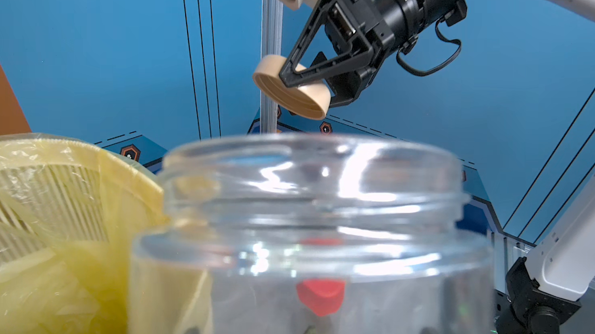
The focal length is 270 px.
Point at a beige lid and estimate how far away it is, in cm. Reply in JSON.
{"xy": [311, 99], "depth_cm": 27.3}
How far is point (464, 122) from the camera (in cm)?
63.8
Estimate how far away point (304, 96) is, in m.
0.27
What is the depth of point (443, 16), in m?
0.28
